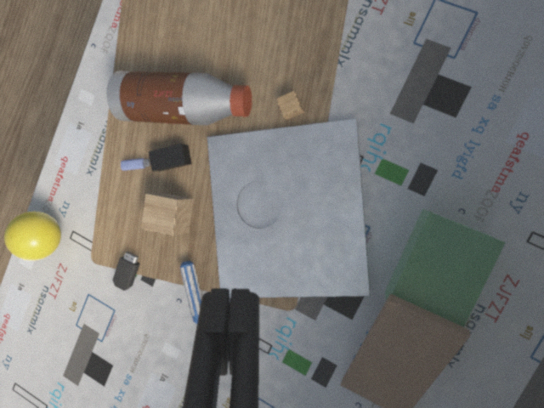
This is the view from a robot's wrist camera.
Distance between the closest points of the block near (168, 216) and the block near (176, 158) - 24 millimetres
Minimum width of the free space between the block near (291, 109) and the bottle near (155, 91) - 27 millimetres
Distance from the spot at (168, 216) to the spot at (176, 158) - 63 millimetres
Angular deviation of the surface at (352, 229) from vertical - 90 degrees
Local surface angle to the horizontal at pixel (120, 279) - 1 degree
